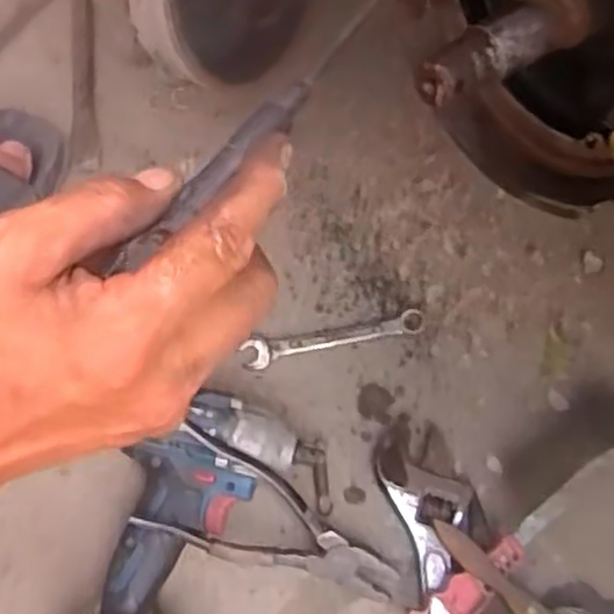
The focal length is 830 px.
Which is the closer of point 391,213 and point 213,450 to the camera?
point 213,450

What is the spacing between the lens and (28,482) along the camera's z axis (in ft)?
2.033

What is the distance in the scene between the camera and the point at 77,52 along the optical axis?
70.1 centimetres

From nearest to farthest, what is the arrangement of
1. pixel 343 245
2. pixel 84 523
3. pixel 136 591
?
1. pixel 136 591
2. pixel 84 523
3. pixel 343 245

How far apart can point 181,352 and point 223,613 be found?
15.34 inches

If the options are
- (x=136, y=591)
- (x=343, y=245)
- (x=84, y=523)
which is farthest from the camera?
(x=343, y=245)

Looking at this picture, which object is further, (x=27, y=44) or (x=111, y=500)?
(x=27, y=44)

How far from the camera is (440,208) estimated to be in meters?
0.678

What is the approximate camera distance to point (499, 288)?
66.1 centimetres

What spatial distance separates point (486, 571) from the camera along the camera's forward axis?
575 millimetres

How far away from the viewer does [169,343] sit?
259mm

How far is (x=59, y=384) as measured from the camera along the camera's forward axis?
0.243 m

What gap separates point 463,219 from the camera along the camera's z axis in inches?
26.54

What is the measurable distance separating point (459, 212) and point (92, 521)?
1.229 feet

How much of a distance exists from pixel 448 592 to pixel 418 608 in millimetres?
24

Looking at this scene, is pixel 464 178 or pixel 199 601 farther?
pixel 464 178

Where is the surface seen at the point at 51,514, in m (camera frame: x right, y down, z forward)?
(-0.189, 0.154, 0.610)

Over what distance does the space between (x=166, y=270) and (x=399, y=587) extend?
42.3 centimetres

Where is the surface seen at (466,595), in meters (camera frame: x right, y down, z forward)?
(0.111, 0.200, 0.577)

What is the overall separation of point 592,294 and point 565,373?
0.226 feet

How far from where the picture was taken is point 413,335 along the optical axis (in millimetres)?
647

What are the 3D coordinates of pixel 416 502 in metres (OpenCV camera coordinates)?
(0.080, 0.143, 0.607)

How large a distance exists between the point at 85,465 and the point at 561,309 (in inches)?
15.27
